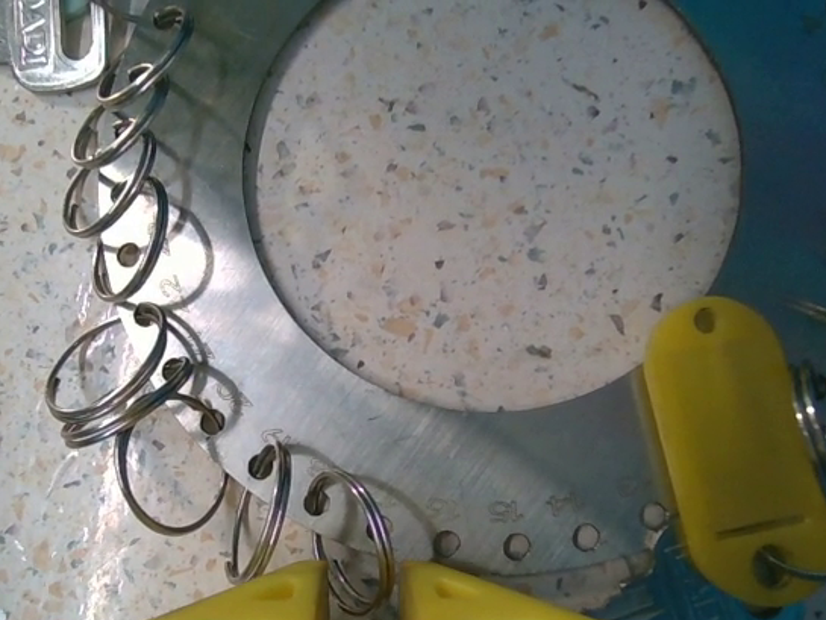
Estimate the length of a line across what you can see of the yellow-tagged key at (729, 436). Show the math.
Real size ≈ 4.8 cm
Endpoints: (690, 304), (780, 606)
Apparent size = √((780 − 690)² + (606 − 304)²) = 315 px
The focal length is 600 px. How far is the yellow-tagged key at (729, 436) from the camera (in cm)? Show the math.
Distance = focal length × real size / apparent size = 600 × 4.8 / 315 = 9.1 cm
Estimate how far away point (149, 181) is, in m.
0.109
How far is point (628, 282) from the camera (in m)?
0.103
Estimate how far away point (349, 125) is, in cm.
10.9
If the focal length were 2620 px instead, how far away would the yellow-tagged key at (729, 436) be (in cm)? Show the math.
Distance = focal length × real size / apparent size = 2620 × 4.8 / 315 = 39.9 cm
